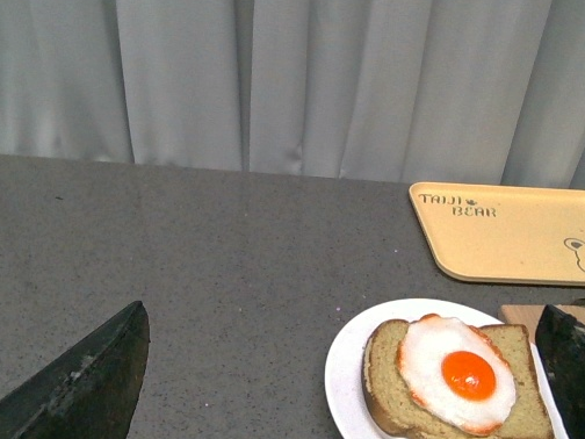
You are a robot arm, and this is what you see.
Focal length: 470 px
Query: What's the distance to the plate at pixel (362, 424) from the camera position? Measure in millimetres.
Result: 344 mm.
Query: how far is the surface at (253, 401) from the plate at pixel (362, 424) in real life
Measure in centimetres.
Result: 9.2 cm.
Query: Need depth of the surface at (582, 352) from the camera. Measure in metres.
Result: 0.082 m.
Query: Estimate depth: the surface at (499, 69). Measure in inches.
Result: 24.9 in.
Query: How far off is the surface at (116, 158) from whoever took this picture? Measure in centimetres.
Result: 75.9 cm.
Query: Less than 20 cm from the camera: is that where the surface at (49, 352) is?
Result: No.
